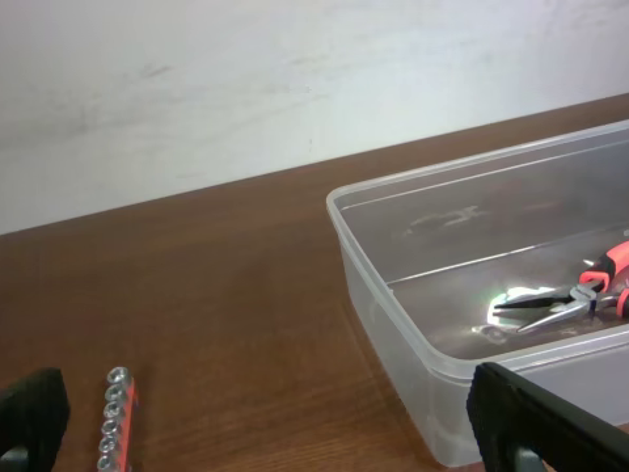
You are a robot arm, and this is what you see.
If this photo were rotated 360 degrees, which side would the pliers at pixel (568, 302) be on, left or right?
Answer:
right
Moving sideways, through which edge could the container at pixel (477, 230) leave the frame after the shorter trip: right or left?
Answer:
right
